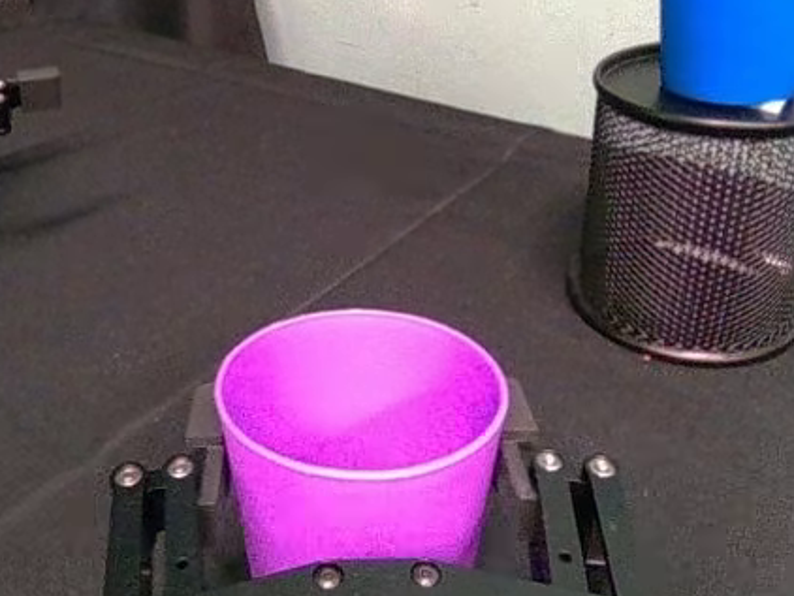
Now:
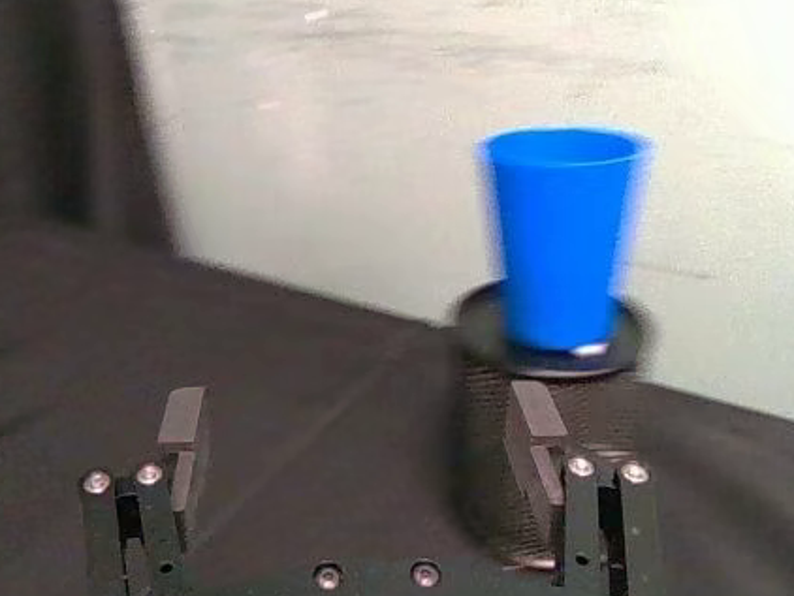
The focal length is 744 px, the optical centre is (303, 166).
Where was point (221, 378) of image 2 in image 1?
[317, 172]
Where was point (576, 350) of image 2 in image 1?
[755, 107]
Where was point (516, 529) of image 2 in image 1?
[650, 316]
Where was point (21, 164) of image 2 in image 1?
out of view
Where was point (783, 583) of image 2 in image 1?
out of view
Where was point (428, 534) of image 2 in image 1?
[542, 322]
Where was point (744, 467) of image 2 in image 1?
out of view
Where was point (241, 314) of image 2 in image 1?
[338, 116]
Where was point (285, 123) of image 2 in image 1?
out of view
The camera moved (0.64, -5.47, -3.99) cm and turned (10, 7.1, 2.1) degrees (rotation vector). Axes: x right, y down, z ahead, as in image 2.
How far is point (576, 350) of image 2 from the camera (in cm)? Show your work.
Match in image 1: (755, 107)
Lens distortion: small
Without the rotation = (755, 107) rotated by (-10, -7.1, -2.1) degrees = (637, 223)
Parallax in y = 223 - 350 = -127 px
Pixels from centre = 223 - 166 = 57 px
Depth = (focal length * move down - pixels from centre * move ahead) / parallax = (744 * (-5.47) - 57 * (-3.99)) / (-127) = (-4069.68 - (-227.43)) / (-127) = -3842.25 / (-127) = 30.3 cm
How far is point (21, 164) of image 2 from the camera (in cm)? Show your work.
Match in image 1: out of view, so can't triangulate
Estimated depth: about 89.7 cm
